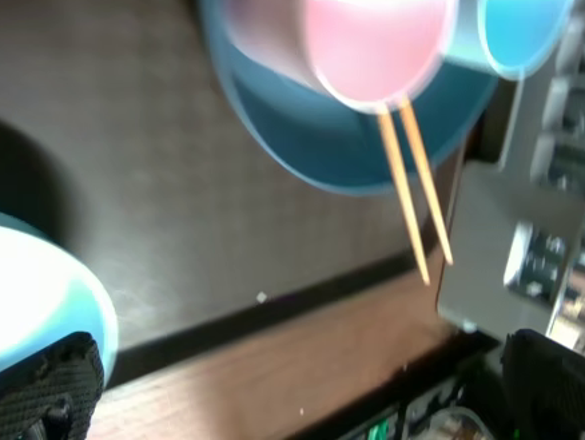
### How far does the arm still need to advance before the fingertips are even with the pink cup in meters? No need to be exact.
0.16

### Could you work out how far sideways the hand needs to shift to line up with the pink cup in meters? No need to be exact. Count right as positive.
0.02

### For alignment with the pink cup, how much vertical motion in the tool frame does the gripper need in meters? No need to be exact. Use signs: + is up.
0.06

